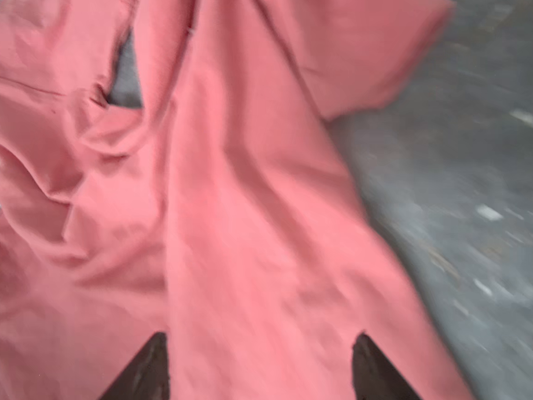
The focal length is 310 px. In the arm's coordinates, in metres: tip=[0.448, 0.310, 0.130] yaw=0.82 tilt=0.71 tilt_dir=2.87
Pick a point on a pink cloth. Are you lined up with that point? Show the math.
Pink cloth: pixel (178, 219)
Where the gripper would land, going straight down: (322, 281)
Offset right in the picture ≈ -0.091 m
Offset up in the picture ≈ 0.036 m
Picture right, in the arm's axes = (cos(yaw), sin(yaw)) = (cos(0.82), sin(0.82)) = (0.682, 0.731)
Picture up, in the arm's axes = (-sin(yaw), cos(yaw)) = (-0.731, 0.682)
Move = offset right × picture right + offset up × picture up = -0.091 × (0.682, 0.731) + 0.036 × (-0.731, 0.682) = (-0.088, -0.042) m
Target = tip + move = (0.448, 0.310) + (-0.088, -0.042) = (0.360, 0.268) m
Distance to move = √((-0.088)² + (-0.042)²) = 0.098 m
Lined up (within 0.02 m)? 0.098 ≥ 0.02, so no
